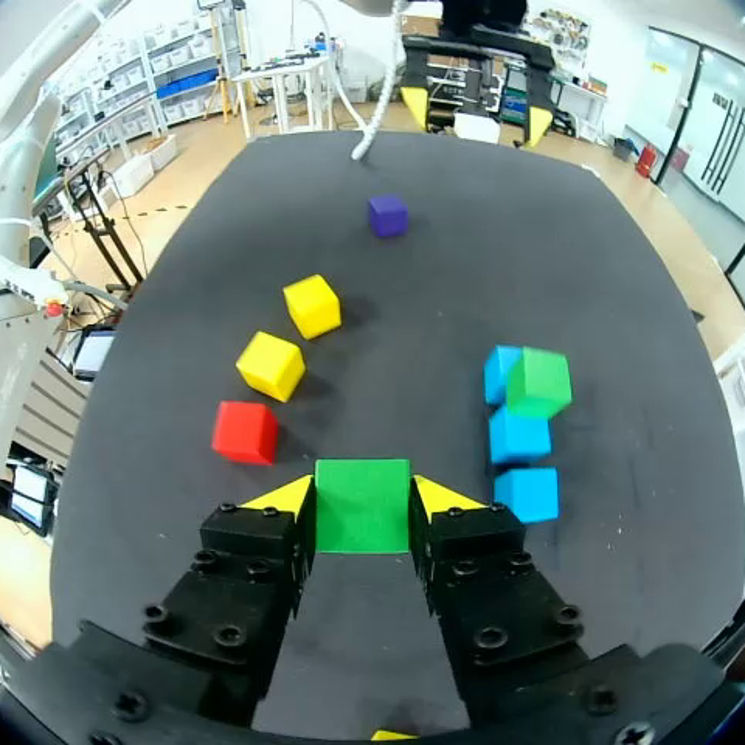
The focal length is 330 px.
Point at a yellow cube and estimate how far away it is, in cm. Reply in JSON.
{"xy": [269, 365], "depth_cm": 19.8}
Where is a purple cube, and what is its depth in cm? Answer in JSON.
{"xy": [387, 210], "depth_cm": 29.2}
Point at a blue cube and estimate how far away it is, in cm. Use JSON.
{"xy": [517, 438], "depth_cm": 17.6}
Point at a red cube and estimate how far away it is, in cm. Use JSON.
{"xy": [246, 433], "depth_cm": 17.5}
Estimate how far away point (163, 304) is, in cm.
26.6
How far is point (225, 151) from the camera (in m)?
2.128
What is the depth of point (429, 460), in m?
0.199
